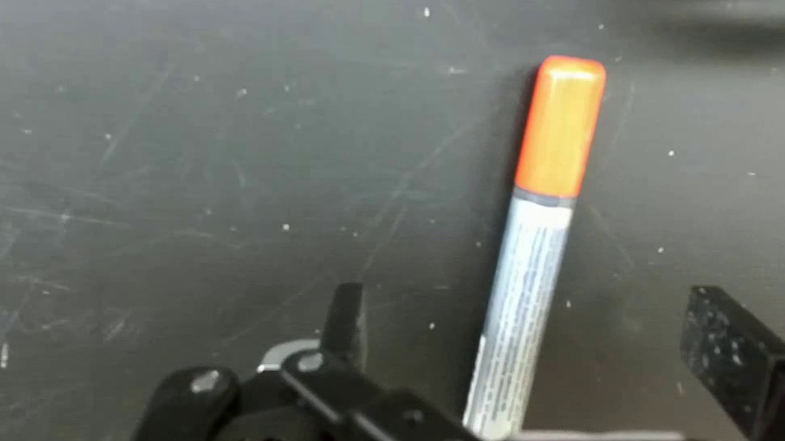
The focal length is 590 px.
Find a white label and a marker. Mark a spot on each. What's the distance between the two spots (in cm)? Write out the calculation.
White label: at (538, 223), depth: about 16.8 cm
Marker: at (571, 77), depth: about 15.7 cm
Gap across the image: about 3.9 cm
Depth gap = 16.8 - 15.7 = 1.1 cm
Total distance = sqrt(gap across the image^2 + depth gap^2) = sqrt(3.9^2 + 1.1^2) = 4.1 cm
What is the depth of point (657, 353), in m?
0.207
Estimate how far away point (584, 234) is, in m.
0.188
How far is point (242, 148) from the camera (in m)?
0.165
